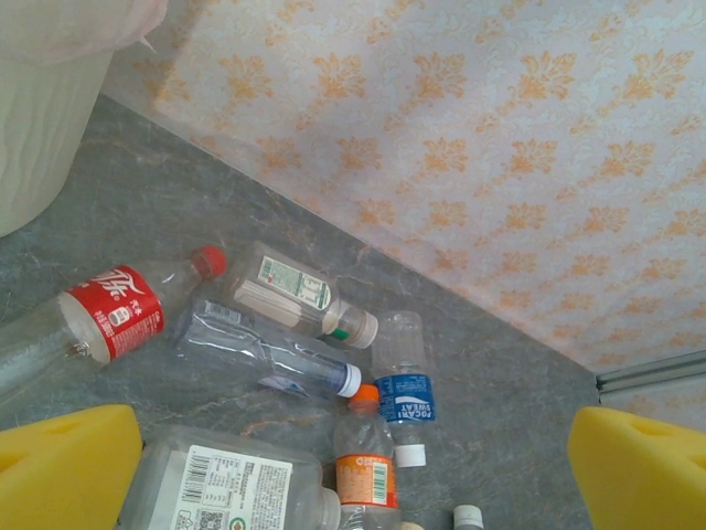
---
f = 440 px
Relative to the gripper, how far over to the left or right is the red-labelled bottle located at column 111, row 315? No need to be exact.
left: 170 mm
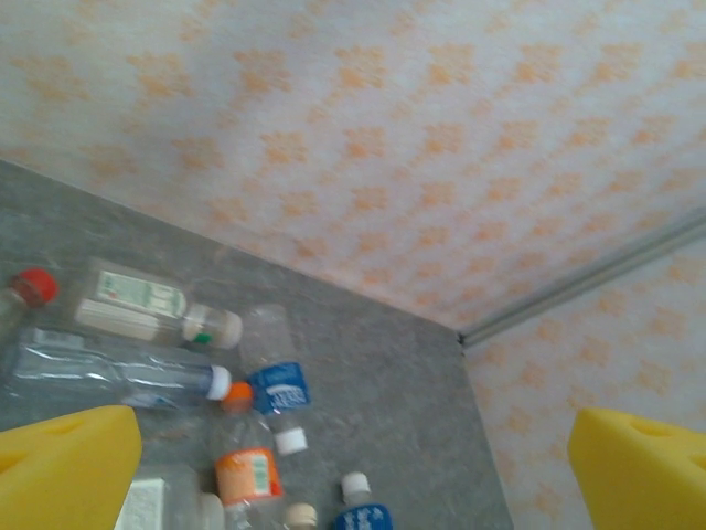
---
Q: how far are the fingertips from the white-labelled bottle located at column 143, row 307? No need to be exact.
about 348 mm
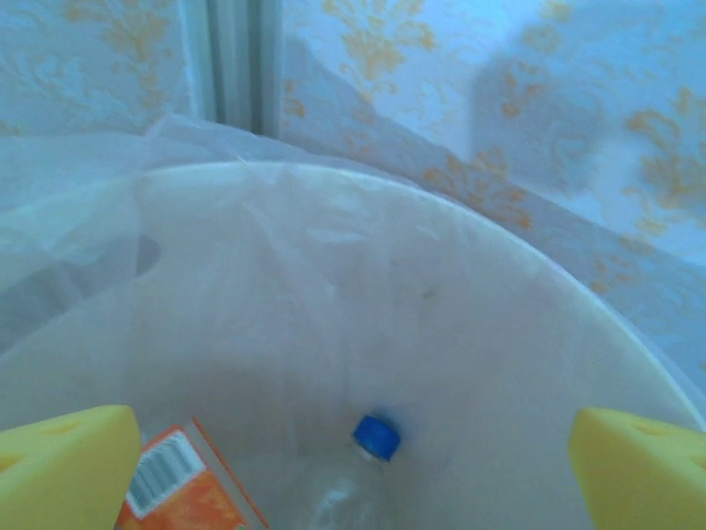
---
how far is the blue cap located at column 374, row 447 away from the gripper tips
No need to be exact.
about 197 mm
